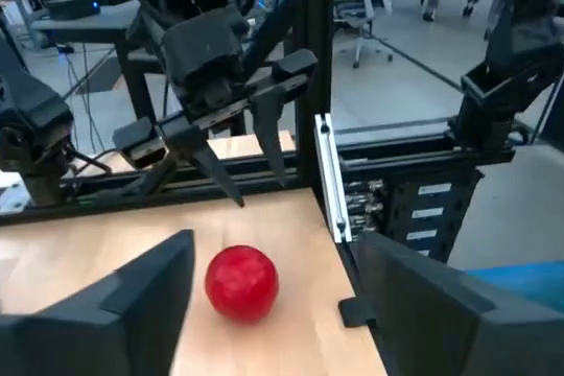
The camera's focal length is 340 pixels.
Planning a pinch grasp on the red apple at (x=240, y=276): how wide is it?
(A) 4.0 inches
(B) 1.0 inches
(C) 2.5 inches
(D) 1.5 inches

C

Report the depth value at the red apple at (x=240, y=276).
(A) 11.1 inches
(B) 4.5 inches
(C) 17.6 inches
(D) 7.1 inches

A

